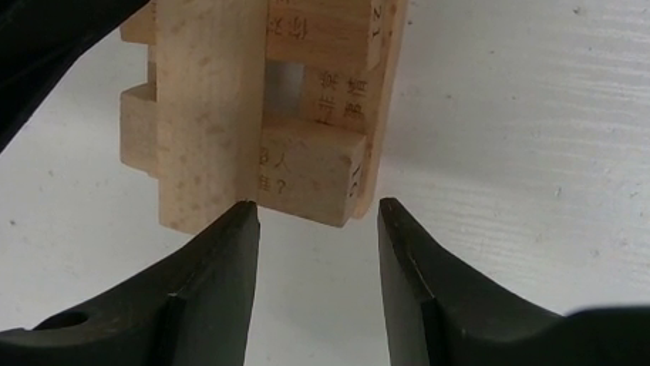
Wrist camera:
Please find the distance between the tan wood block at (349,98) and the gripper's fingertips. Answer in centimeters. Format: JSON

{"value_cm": 3.3}

